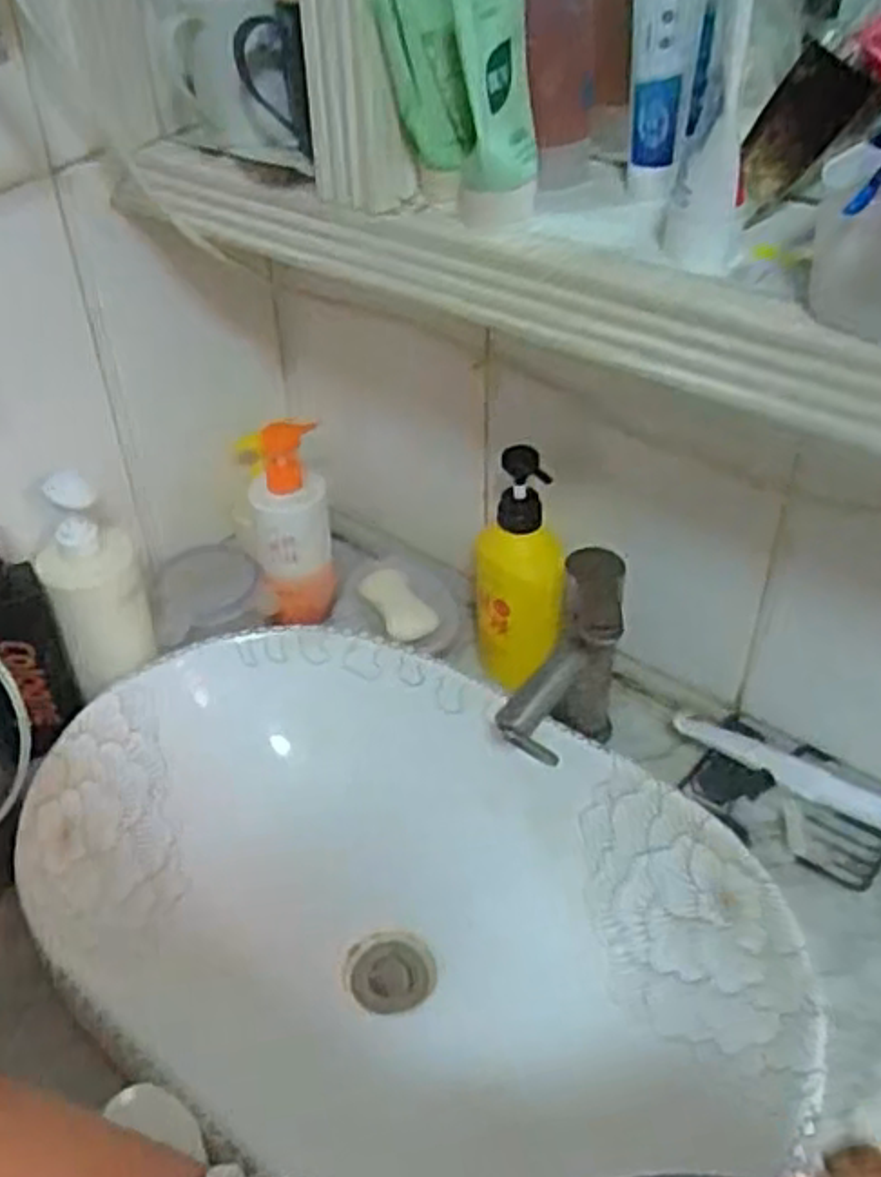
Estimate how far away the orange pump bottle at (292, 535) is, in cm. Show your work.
Edges: (273, 420), (308, 625)
Real span ≈ 19.3 cm
Span in pixels = √((308 - 273)² + (625 - 420)²) = 208 px
Focal length ≈ 1070 px
Depth = focal length · real span / span in pixels = 1070 · 19.3 / 208 = 99.3 cm
